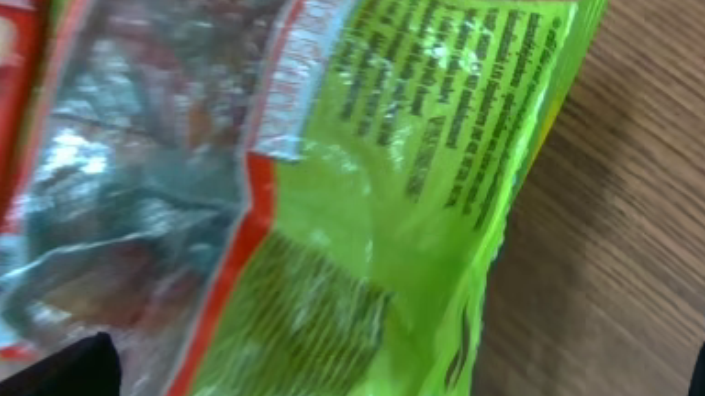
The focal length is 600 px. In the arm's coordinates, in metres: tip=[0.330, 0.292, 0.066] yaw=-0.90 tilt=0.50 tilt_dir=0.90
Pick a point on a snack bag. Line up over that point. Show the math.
Snack bag: at (371, 171)
Where the gripper would land: (422, 323)
Error right in the picture ≈ -0.010 m
Error up in the picture ≈ 0.032 m
Picture right, in the arm's axes = (cos(yaw), sin(yaw)) = (cos(-0.90), sin(-0.90)) = (0.622, -0.783)
Picture up, in the arm's axes = (-sin(yaw), cos(yaw)) = (0.783, 0.622)
Move = error right × picture right + error up × picture up = -0.010 × (0.622, -0.783) + 0.032 × (0.783, 0.622) = (0.019, 0.028) m
Target = tip + move = (0.330, 0.292) + (0.019, 0.028) = (0.349, 0.320) m
Distance to move = √(0.019² + 0.028²) = 0.034 m
Lined up before moving (within 0.02 m)? 0.034 ≥ 0.02, so no
